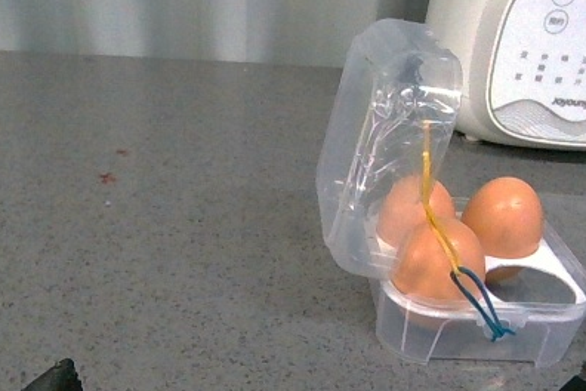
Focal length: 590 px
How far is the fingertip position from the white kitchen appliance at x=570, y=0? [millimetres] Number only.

432

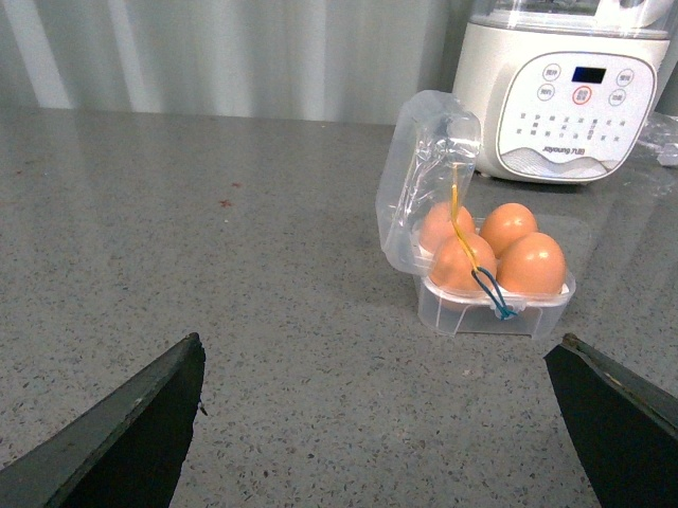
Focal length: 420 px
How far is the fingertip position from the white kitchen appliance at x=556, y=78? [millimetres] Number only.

433

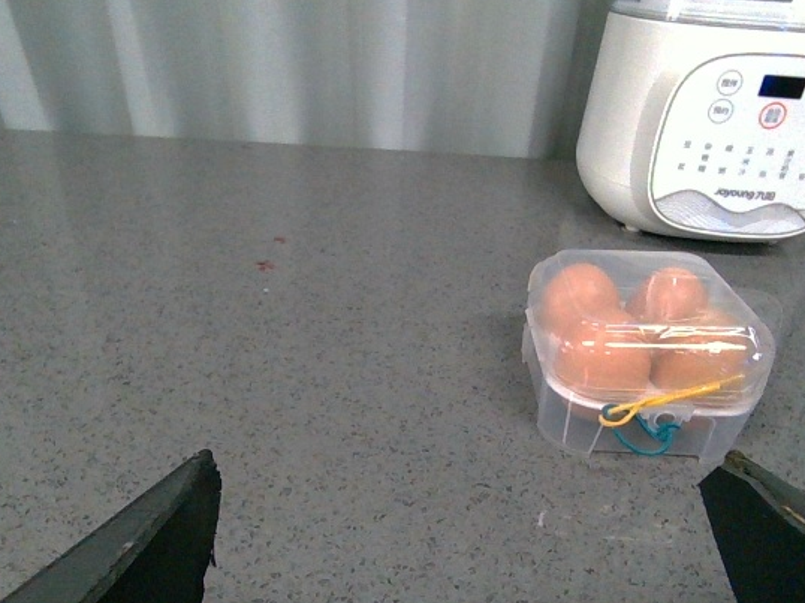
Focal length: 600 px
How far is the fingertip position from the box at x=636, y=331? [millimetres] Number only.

180

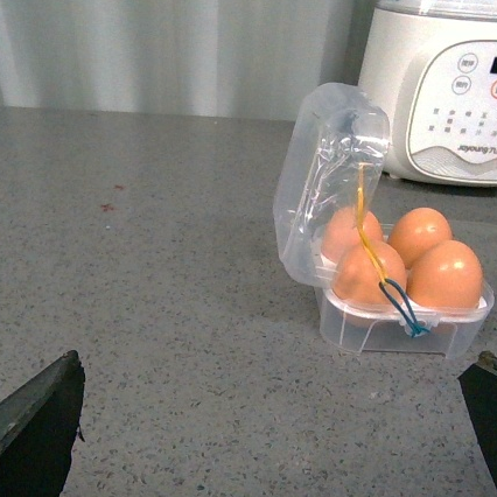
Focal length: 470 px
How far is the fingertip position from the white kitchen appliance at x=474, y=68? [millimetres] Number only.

434

